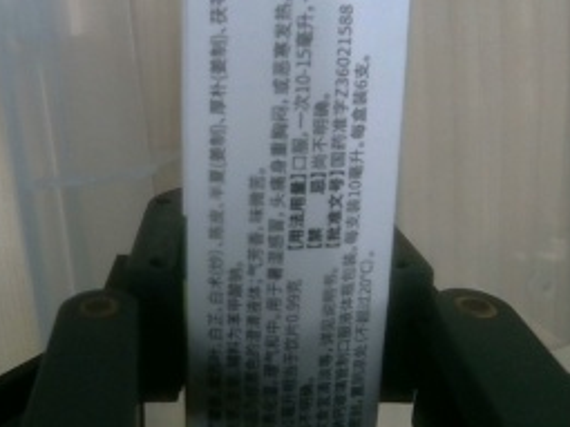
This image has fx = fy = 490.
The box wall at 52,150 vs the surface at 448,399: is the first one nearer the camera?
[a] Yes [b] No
b
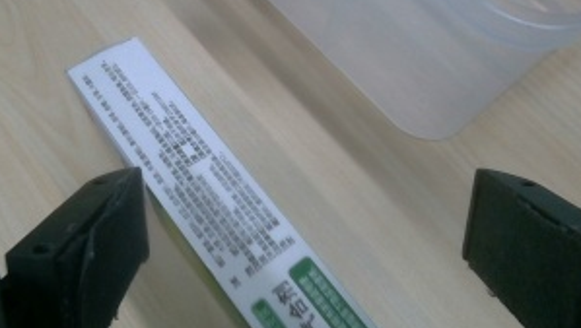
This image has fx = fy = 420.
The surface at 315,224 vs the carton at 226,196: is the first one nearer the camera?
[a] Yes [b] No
b
